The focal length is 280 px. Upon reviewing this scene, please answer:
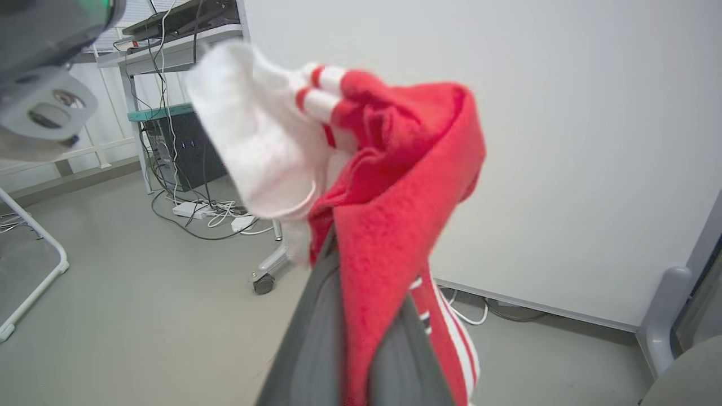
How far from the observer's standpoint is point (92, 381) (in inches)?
24.64

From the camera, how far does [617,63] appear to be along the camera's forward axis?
41.0 cm

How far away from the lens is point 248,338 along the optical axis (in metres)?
0.713

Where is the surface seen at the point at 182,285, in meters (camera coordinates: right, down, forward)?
(-0.602, 0.287, 0.936)

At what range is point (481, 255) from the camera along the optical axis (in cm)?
65.8

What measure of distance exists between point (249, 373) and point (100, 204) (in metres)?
1.817

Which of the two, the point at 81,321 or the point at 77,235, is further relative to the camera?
the point at 77,235

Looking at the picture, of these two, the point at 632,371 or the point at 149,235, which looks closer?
the point at 632,371

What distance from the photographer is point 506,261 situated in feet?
2.084

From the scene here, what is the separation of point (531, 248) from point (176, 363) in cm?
87.8

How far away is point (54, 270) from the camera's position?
1.025 meters

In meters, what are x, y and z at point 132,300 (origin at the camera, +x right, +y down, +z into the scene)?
(-0.739, 0.324, 0.881)

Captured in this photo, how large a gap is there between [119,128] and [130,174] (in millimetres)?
392

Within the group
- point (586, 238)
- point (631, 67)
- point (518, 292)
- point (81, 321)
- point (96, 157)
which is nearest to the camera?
point (631, 67)

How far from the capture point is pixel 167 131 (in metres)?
1.599

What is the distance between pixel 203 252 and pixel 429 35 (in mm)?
1094

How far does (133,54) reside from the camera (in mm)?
1118

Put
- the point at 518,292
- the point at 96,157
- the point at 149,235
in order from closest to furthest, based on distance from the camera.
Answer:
the point at 518,292, the point at 149,235, the point at 96,157

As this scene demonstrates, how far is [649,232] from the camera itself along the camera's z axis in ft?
1.573

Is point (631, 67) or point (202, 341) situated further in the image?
point (202, 341)

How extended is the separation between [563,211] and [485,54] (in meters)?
0.340

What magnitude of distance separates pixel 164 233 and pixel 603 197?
159.5cm

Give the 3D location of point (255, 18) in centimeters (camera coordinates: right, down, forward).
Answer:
(-25.8, -46.2, 68.2)
